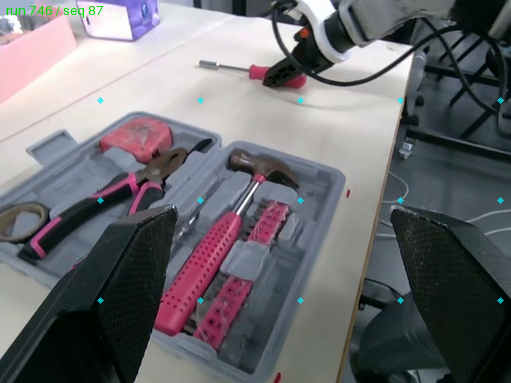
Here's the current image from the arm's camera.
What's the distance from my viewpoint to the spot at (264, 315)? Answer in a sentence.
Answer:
The scene depth at the spot at (264, 315) is 20.2 cm.
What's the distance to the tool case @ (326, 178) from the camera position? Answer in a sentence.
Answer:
In camera coordinates, the tool case @ (326, 178) has a depth of 30.0 cm.
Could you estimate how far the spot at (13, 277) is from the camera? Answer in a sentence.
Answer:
Relative to the camera, the spot at (13, 277) sits at a depth of 21.6 cm.
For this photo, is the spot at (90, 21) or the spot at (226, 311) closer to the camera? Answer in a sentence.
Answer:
Comparing the spot at (90, 21) with the spot at (226, 311), the nearer to the camera is the spot at (226, 311).
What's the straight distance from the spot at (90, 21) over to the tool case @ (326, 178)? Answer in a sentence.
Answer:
The vector from the spot at (90, 21) to the tool case @ (326, 178) has a length of 52.3 cm.
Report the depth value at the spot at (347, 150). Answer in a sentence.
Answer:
The spot at (347, 150) sits 35.5 cm from the camera.
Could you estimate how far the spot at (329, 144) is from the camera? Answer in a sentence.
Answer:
The camera is separated from the spot at (329, 144) by 36.1 cm.
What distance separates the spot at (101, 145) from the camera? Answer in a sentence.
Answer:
The distance between the camera and the spot at (101, 145) comes out to 31.7 cm.
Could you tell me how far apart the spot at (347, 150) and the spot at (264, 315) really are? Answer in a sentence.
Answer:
The distance from the spot at (347, 150) to the spot at (264, 315) is 22.0 cm.
